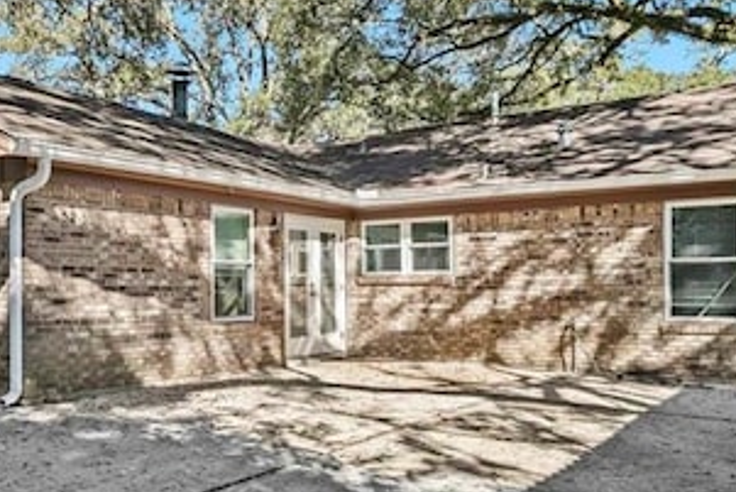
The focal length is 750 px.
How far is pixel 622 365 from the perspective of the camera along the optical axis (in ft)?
34.5

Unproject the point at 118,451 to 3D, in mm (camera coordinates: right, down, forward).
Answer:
(-1892, 1556, 5360)

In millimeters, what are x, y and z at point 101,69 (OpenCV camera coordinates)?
(-7462, -4888, 20230)

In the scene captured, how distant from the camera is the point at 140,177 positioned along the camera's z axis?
8610 mm

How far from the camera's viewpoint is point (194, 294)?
30.7 feet

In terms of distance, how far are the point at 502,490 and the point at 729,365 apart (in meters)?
6.39

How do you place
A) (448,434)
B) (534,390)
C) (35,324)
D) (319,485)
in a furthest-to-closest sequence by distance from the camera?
(534,390) > (35,324) > (448,434) > (319,485)

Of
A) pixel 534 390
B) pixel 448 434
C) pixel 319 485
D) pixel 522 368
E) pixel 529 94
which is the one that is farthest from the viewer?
pixel 529 94

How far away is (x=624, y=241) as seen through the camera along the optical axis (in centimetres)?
1063

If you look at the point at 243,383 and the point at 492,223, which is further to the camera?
the point at 492,223

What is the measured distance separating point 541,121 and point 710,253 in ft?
16.0

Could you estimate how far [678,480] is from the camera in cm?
509

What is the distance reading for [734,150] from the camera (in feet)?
33.7

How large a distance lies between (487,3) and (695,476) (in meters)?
13.6

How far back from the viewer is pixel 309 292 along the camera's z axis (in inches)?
466

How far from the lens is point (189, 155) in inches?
384

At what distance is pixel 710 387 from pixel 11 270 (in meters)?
8.10

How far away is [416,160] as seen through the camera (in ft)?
44.7

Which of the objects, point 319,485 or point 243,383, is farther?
point 243,383

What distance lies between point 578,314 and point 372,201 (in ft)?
11.5

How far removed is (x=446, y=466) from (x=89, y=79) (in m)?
18.8

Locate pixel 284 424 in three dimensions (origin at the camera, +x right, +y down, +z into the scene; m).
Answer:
(-0.76, 1.60, 6.55)

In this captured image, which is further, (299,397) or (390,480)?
(299,397)
